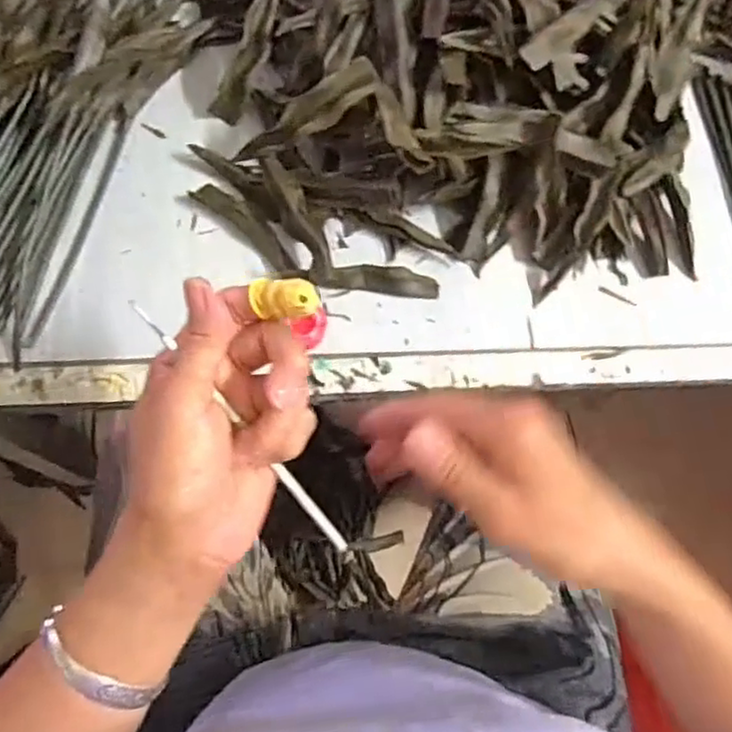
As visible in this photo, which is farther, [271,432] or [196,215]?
[196,215]

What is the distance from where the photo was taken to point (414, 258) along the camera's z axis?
470 millimetres

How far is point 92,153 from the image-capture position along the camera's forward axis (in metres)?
0.463

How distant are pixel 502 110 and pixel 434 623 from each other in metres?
0.398

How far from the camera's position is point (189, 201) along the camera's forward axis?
46.4 centimetres

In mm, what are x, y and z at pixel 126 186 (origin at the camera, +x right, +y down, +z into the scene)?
(-167, -126, 462)

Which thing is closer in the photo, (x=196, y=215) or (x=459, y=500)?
(x=459, y=500)

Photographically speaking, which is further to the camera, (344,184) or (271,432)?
(344,184)

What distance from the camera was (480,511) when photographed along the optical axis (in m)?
0.315

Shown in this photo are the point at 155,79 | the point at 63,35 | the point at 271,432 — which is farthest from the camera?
the point at 155,79

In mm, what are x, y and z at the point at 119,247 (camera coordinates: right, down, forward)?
(-165, -80, 447)

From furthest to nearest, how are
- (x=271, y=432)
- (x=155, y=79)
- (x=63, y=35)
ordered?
(x=155, y=79) → (x=63, y=35) → (x=271, y=432)

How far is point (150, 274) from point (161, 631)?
9.05 inches

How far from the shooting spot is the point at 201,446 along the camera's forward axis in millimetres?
285

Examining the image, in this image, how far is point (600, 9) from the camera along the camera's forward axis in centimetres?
43.2

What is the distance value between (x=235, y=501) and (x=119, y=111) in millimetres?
314

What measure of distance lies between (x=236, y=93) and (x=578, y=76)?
235 mm

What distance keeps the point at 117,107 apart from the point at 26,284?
0.144m

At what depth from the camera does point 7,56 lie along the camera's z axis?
0.407 m

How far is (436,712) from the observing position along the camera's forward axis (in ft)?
1.117

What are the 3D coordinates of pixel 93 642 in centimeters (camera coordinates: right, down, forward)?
(-12.0, 12.1, 30.3)

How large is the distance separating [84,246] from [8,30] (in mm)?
138

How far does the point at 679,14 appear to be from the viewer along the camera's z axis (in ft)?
1.638
